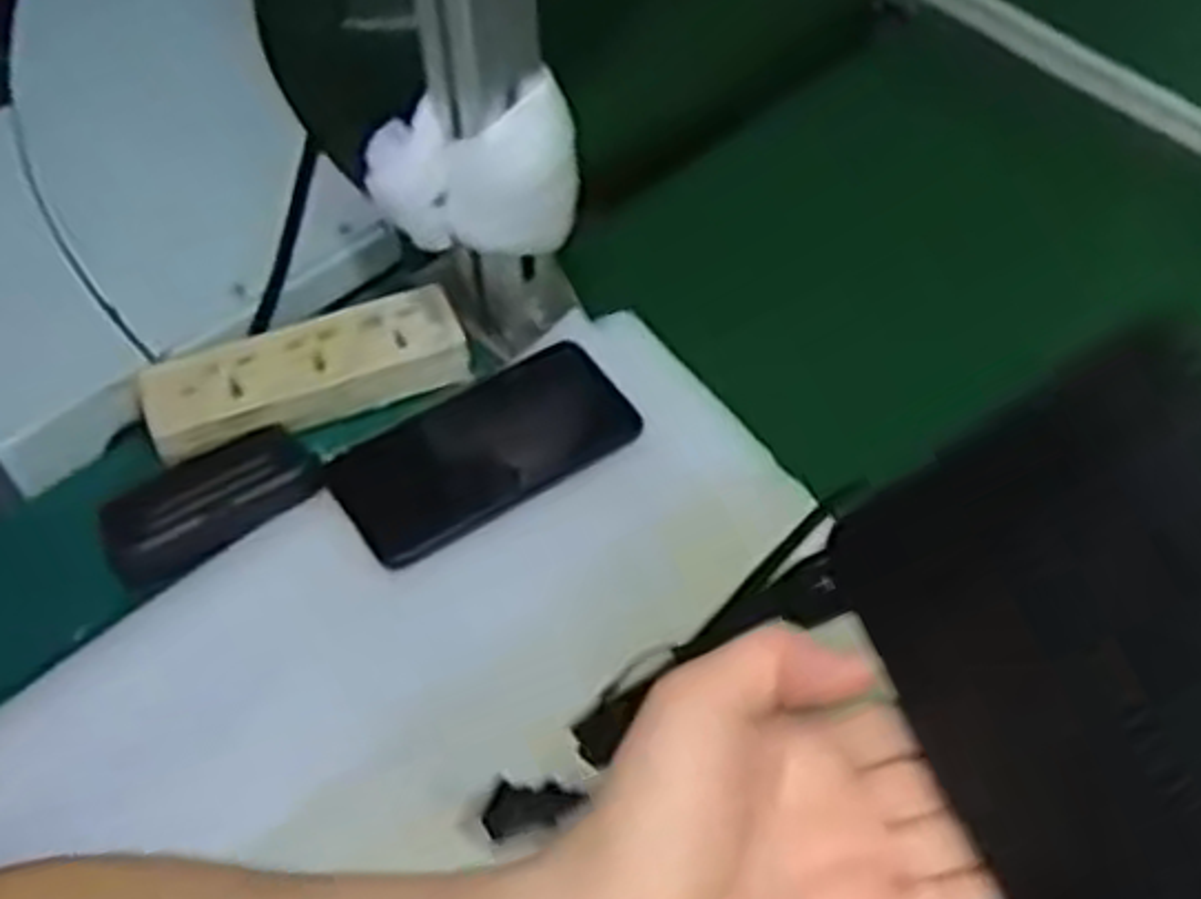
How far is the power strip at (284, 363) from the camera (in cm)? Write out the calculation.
Edges: (145, 424), (464, 330)
Real span parallel to the image plane ≈ 18.0 cm
Span in the image = √((464 − 145)² + (424 − 330)²) = 333 px
Focal length ≈ 1350 px
Distance = focal length × real span ÷ span in the image = 1350 × 18.0 ÷ 333 = 73.0 cm
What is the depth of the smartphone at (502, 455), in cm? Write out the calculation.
Edges: (351, 522), (614, 383)
Real span parallel to the image plane ≈ 15.8 cm
Span in the image = √((614 − 351)² + (522 − 383)²) = 297 px
Distance = focal length × real span ÷ span in the image = 1350 × 15.8 ÷ 297 = 71.8 cm
